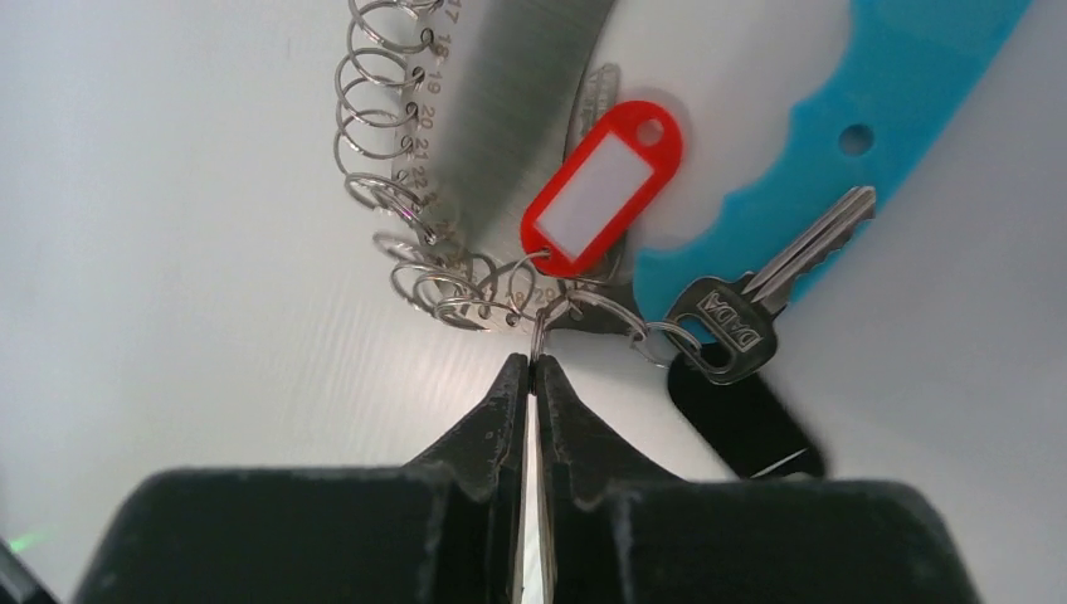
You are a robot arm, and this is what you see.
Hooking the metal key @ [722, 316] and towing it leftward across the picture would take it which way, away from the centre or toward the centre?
toward the centre
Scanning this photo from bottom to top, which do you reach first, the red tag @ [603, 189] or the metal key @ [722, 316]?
the metal key
